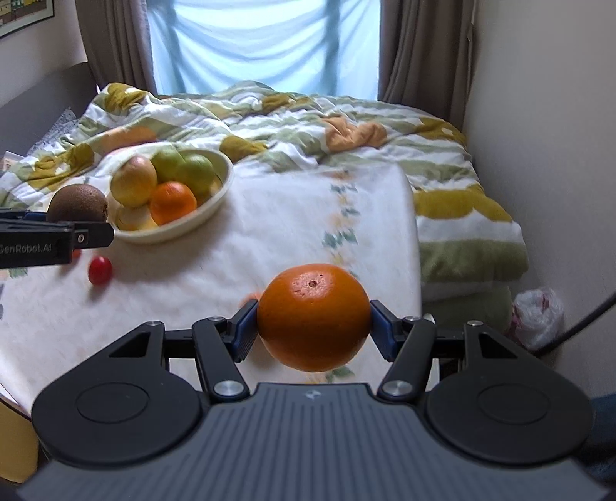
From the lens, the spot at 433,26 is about 91.1 cm away.
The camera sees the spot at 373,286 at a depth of 25.8 cm.
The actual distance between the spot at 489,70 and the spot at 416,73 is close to 37.7 cm.
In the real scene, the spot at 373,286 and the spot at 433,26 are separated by 126.1 cm, point to point.
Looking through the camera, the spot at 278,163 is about 64.8 cm away.
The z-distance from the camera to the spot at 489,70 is 78.0 cm.
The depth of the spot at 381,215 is 32.5 cm.
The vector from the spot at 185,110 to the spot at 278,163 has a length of 53.6 cm.
